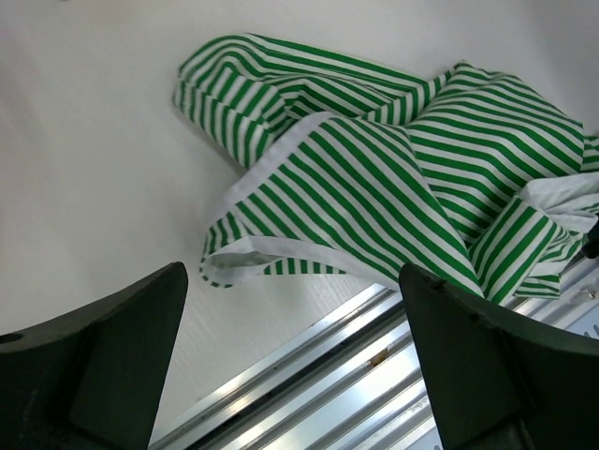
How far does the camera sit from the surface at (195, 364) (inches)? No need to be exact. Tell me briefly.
The depth at the surface at (195, 364) is 11 inches.
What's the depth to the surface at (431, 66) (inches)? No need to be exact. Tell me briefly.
The depth at the surface at (431, 66) is 12 inches.
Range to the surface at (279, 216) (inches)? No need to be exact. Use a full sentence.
Measured from the camera, the surface at (279, 216) is 9 inches away.
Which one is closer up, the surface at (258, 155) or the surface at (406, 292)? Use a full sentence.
Between the surface at (406, 292) and the surface at (258, 155), the nearer to the camera turns out to be the surface at (406, 292).
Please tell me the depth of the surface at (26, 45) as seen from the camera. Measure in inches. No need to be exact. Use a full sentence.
From where the picture was taken, the surface at (26, 45) is about 11 inches away.
